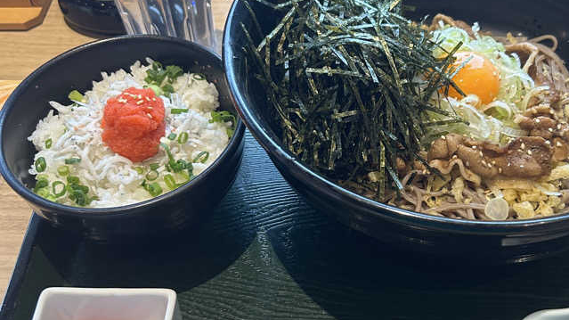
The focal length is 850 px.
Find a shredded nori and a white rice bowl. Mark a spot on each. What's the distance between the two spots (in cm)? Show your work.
Shredded nori: pixel (349, 78), depth: about 39.0 cm
White rice bowl: pixel (112, 167), depth: about 39.3 cm
Gap across the image: about 11.6 cm
Depth gap = 39.3 - 39.0 = 0.3 cm
Total distance = sqrt(gap across the image^2 + depth gap^2) = sqrt(11.6^2 + 0.3^2) = 11.6 cm
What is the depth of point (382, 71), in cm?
39.4
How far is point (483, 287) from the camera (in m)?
0.391
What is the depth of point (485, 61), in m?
0.435
